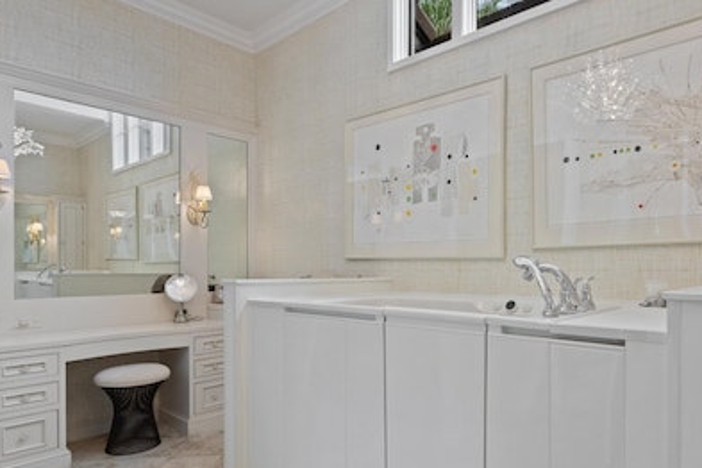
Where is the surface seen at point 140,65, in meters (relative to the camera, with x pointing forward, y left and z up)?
(3.82, 1.41, 1.13)

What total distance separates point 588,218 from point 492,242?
20.1 inches

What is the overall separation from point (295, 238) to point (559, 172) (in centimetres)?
216

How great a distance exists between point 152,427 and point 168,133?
6.77ft

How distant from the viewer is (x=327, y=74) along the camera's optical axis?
371cm

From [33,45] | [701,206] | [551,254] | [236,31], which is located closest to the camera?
[701,206]

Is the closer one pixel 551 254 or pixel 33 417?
pixel 551 254

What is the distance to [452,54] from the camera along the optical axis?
2.84 m

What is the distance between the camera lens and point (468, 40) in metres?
2.75

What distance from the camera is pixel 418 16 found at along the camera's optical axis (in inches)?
127

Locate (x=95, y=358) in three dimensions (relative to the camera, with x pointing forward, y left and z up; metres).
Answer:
(3.38, 1.59, -0.81)

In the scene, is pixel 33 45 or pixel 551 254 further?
pixel 33 45

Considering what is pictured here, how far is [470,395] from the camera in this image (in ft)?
4.74

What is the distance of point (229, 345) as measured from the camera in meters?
2.41

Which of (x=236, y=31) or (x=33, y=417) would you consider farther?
(x=236, y=31)

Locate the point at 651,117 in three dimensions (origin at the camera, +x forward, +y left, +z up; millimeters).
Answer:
(2011, -1260, 487)

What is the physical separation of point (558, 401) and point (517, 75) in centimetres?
180

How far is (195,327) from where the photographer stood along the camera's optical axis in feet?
11.4

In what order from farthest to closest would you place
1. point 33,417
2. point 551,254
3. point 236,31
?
1. point 236,31
2. point 33,417
3. point 551,254

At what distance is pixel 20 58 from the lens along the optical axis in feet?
11.0

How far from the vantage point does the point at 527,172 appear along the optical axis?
7.97 ft

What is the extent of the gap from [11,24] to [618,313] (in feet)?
12.0

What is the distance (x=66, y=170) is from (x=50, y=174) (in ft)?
0.30
